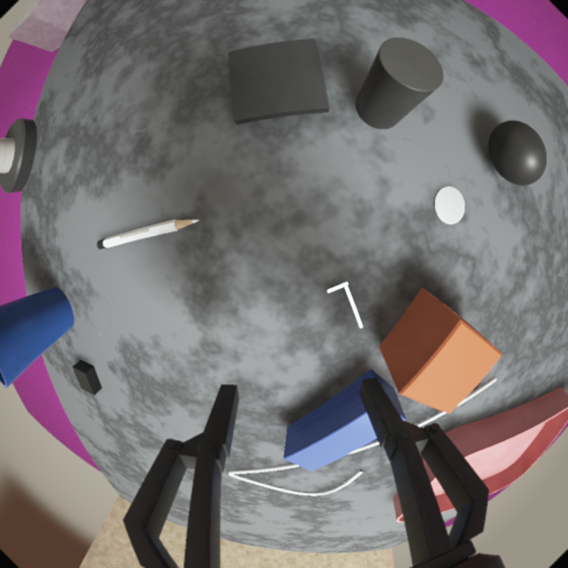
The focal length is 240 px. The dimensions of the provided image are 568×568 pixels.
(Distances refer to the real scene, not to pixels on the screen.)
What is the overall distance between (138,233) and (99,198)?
0.183 feet

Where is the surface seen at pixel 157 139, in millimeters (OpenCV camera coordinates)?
(-84, -96, 126)

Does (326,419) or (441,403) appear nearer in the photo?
(441,403)

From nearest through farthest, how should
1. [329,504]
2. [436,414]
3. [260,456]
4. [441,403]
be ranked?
[441,403], [436,414], [260,456], [329,504]

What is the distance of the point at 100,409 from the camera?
0.229 m

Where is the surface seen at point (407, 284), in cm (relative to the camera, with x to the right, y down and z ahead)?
(7.8, 0.0, 14.0)

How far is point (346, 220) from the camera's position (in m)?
0.133

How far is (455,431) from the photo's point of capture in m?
0.175

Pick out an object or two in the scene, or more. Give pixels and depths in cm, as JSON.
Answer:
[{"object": "tile", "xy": [277, 81], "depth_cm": 10.4}, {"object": "pencil", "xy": [144, 232], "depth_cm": 14.0}, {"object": "hex key", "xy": [350, 299], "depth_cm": 14.4}, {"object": "cube", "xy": [436, 354], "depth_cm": 9.9}, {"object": "block", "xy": [334, 427], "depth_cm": 14.4}, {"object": "coin", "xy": [448, 205], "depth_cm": 12.0}]

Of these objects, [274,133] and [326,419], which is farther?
[326,419]

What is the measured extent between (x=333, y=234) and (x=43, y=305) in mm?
256

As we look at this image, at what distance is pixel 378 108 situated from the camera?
0.088 metres

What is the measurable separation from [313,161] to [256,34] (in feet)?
0.341

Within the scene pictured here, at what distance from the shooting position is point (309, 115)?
0.115 meters

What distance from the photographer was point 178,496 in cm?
30.0

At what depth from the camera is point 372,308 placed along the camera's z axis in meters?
0.147

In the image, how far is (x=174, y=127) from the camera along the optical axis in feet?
0.402

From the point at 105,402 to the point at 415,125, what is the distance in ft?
1.327
